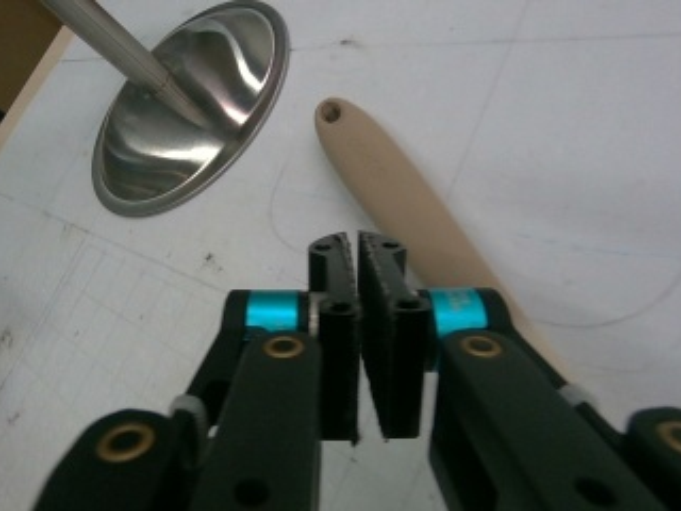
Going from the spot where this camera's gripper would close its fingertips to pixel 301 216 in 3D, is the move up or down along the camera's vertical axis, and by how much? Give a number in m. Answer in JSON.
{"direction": "up", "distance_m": 0.022}

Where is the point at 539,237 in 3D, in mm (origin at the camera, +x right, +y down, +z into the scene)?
(59, -5, 141)

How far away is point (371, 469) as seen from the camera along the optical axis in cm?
13.6

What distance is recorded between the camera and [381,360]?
79mm

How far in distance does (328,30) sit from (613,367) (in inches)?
7.46

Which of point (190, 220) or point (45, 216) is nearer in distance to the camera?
point (190, 220)

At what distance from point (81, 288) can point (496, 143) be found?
0.705 feet

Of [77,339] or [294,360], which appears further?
[77,339]

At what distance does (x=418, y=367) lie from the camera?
0.076 meters

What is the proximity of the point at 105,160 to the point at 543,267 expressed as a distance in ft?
0.812

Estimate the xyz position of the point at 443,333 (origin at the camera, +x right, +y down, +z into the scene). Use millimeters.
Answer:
(17, 13, 78)

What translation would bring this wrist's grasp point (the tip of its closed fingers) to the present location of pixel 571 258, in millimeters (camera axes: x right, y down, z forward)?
(65, -5, 22)

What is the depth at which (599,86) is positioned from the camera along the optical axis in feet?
0.497

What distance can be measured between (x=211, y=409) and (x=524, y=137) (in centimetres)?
13.4

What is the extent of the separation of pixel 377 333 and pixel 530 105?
0.116 m

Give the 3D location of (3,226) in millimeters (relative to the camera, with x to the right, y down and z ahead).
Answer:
(-243, -21, 313)

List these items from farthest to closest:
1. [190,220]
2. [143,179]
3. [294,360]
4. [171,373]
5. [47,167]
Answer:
[47,167] → [143,179] → [190,220] → [171,373] → [294,360]

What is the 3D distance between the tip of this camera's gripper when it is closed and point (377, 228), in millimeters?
59

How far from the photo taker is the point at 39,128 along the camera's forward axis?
13.81 inches

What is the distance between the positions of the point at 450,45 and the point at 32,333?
25.6 cm

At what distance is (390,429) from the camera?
0.080 meters

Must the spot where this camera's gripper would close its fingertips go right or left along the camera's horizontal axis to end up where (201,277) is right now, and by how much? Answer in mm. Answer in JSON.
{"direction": "left", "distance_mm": 62}

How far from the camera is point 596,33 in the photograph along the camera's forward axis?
0.522 ft

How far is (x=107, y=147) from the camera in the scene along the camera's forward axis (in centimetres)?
27.3

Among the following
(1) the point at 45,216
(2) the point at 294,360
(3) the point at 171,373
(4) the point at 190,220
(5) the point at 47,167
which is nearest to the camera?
(2) the point at 294,360

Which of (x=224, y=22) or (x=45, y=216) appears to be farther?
(x=45, y=216)

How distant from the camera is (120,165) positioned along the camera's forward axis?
0.260 meters
